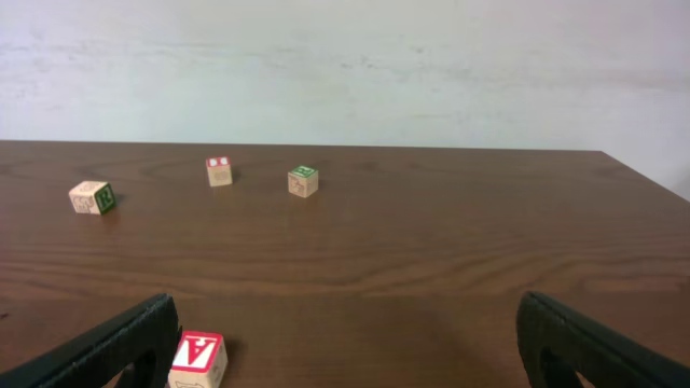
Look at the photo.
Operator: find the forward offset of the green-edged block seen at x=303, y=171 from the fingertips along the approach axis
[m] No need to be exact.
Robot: Approx. 0.36 meters
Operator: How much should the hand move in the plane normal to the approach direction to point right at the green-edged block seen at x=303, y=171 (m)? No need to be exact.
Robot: Left 0.05 meters / down 0.10 meters
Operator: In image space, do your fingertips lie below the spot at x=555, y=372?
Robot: No
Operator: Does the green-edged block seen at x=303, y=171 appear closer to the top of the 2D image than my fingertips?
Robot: Yes
